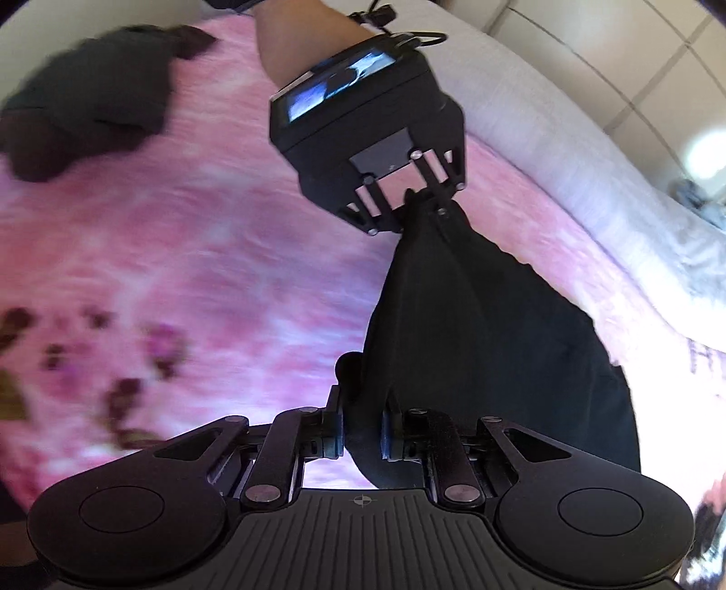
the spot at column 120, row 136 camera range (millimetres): 292
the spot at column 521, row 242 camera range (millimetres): 443
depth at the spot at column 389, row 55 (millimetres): 158
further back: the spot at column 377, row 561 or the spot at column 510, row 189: spot at column 510, row 189
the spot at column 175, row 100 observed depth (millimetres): 349
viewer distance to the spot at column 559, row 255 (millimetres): 472
